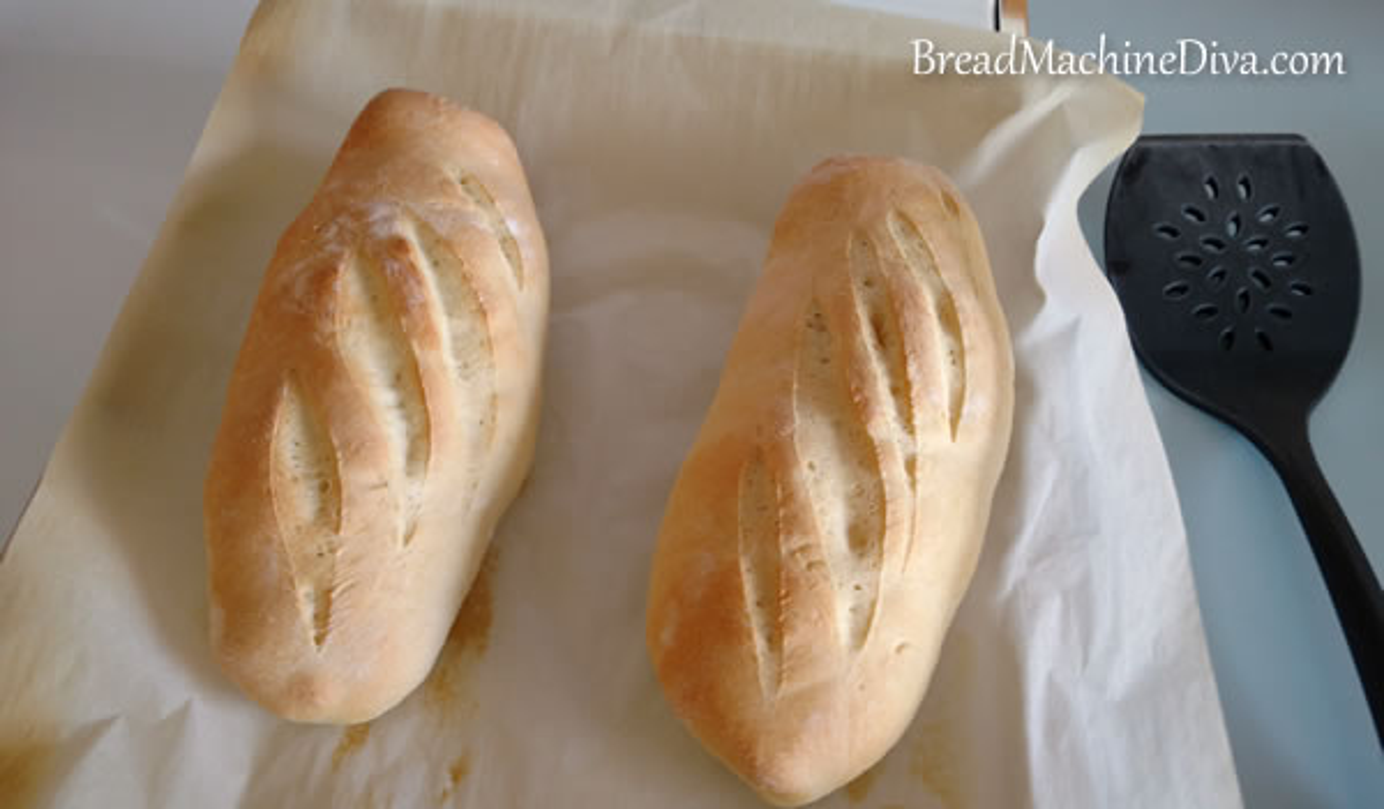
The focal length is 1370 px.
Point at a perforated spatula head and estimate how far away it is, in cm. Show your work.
Location: (1235, 270)
Endpoints: (1184, 137), (1288, 416)
Size in the image = sqrt((1288 - 1184)**2 + (416 - 137)**2) = 298 px
Real size ~ 11.9 cm
Distance from the camera = focal length * real size / size in the image = 1370 * 11.9 / 298 = 54.7 cm
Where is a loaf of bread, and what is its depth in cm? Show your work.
Location: (374, 413)
Endpoints: (296, 717), (453, 104)
Size in the image = sqrt((453 - 296)**2 + (717 - 104)**2) = 633 px
Real size ~ 22.2 cm
Distance from the camera = focal length * real size / size in the image = 1370 * 22.2 / 633 = 48.0 cm
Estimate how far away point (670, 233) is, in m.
0.564
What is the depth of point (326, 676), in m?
0.453
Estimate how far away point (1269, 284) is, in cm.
54.1
